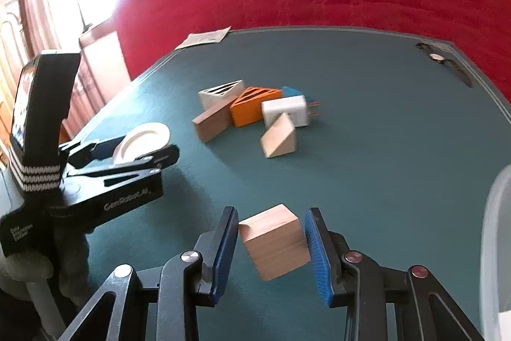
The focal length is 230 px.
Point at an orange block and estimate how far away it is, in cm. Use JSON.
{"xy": [245, 110], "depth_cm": 24.6}
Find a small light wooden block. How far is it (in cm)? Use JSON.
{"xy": [272, 235], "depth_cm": 10.7}
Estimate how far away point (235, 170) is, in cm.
21.2
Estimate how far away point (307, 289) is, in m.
0.128
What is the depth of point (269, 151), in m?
0.216
